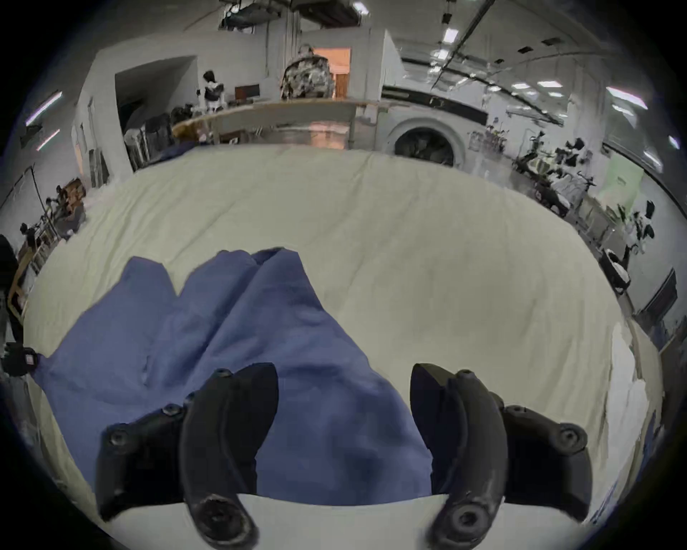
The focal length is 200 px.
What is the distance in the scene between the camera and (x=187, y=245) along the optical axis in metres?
0.235

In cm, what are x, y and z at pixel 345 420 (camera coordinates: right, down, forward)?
(0.2, 9.6, 11.3)

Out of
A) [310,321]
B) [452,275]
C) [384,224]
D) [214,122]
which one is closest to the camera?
[310,321]

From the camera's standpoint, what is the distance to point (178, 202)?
31.8cm

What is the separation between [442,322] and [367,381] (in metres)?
0.098

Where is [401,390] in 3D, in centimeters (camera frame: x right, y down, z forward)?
(4.5, 9.0, 13.9)

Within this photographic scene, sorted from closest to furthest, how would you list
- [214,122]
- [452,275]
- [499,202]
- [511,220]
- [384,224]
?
[452,275] → [384,224] → [511,220] → [499,202] → [214,122]

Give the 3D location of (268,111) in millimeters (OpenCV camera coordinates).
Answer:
(-309, -679, 628)

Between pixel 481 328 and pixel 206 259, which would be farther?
pixel 206 259

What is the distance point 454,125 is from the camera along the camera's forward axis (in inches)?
29.65

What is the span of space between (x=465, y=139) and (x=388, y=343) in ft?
3.797

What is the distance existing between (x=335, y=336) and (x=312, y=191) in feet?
0.900

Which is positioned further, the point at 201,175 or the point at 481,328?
the point at 201,175

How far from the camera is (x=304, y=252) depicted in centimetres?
23.1

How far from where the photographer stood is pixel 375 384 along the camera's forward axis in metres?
0.130

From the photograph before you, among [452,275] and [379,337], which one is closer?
[379,337]

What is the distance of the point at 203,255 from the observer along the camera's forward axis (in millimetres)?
223

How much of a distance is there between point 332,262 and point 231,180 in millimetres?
342

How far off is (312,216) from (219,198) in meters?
0.201

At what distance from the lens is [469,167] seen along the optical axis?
892mm

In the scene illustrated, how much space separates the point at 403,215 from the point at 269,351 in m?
0.262

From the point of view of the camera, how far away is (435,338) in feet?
0.550

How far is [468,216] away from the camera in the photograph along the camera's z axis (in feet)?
1.043
